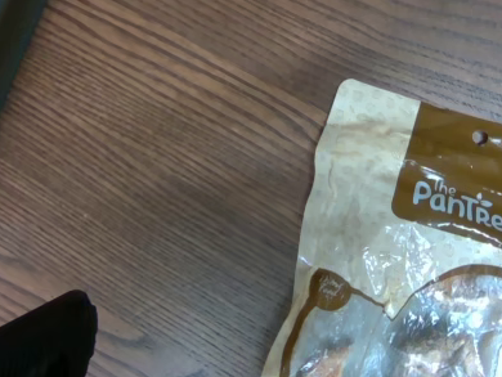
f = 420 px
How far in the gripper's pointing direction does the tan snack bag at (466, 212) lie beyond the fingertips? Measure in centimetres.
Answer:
9.8 centimetres
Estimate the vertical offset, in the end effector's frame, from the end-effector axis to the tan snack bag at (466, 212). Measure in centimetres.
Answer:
Down: 3.4 centimetres
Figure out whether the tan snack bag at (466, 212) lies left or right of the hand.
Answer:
Right
